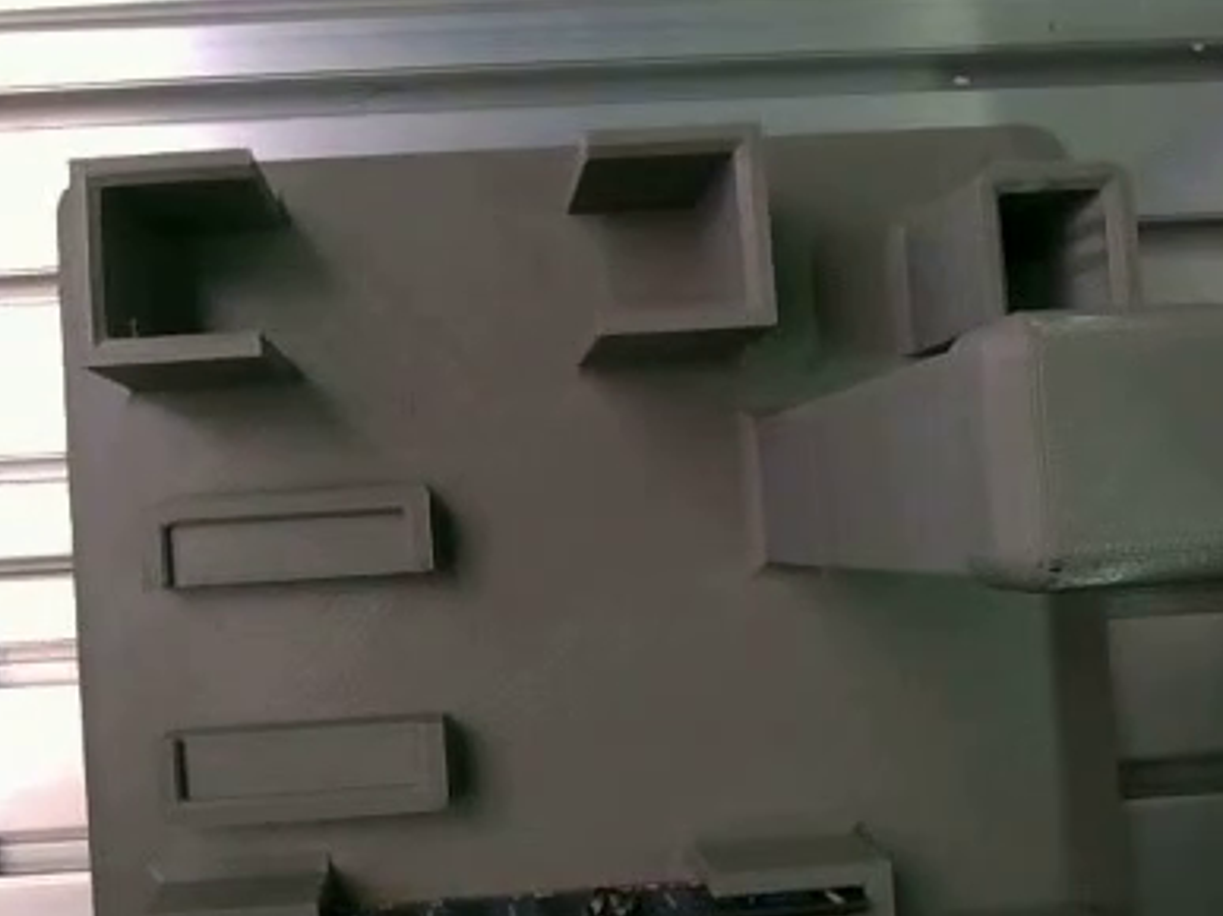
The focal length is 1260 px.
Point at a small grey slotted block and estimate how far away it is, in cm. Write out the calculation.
Pixel: (1072, 450)
Opposite edges: (1003, 321), (1021, 589)
Apparent size = √((1021 - 1003)² + (589 - 321)²) = 269 px
True size ≈ 2.8 cm
Distance from the camera = focal length × true size / apparent size = 1260 × 2.8 / 269 = 13.1 cm
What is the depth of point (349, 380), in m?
0.260
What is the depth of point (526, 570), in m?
0.260
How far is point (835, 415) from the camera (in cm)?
19.7
